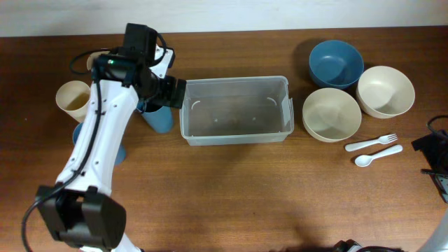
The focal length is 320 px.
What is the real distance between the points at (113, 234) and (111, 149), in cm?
12.3
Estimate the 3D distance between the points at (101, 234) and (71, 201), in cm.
8.9
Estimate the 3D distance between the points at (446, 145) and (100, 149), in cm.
65.1
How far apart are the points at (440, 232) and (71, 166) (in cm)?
51.3
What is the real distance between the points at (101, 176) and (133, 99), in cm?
13.7
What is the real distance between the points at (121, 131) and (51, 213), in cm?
15.0
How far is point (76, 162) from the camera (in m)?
0.445
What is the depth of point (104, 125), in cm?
47.0
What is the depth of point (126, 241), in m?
0.600
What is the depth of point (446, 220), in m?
0.444
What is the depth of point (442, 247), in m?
0.405
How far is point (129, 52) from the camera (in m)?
0.577
